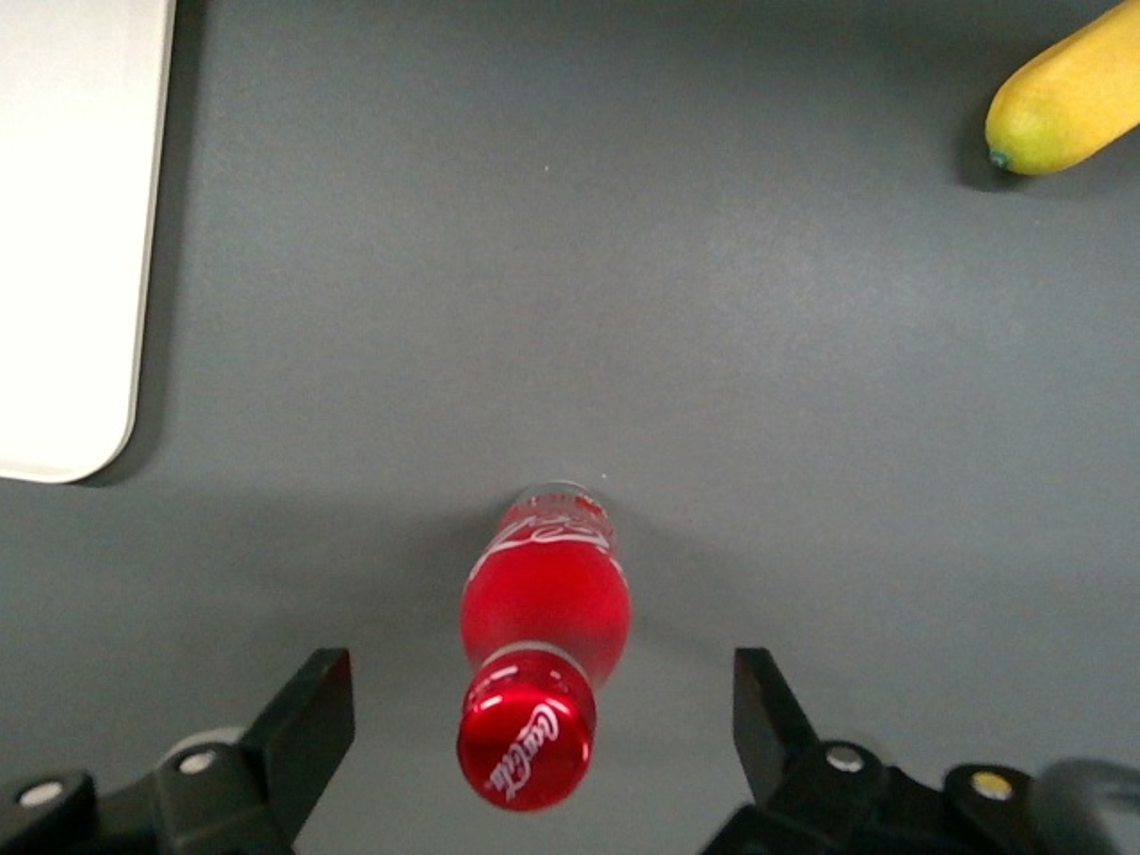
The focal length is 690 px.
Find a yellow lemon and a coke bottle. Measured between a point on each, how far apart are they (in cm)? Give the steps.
Yellow lemon: pixel (1069, 107), depth ≈ 26.5 cm
Coke bottle: pixel (538, 624), depth ≈ 17.2 cm
Offset across the image ≈ 26.6 cm
Depth offset = 26.5 - 17.2 = 9.3 cm
Total distance = √(offset across the image² + depth offset²) = √(26.6² + 9.3²) = 28.2 cm
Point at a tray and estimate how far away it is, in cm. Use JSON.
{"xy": [72, 234], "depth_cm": 29.9}
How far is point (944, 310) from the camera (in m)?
0.31
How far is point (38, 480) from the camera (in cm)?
30.0
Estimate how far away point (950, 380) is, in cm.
31.4
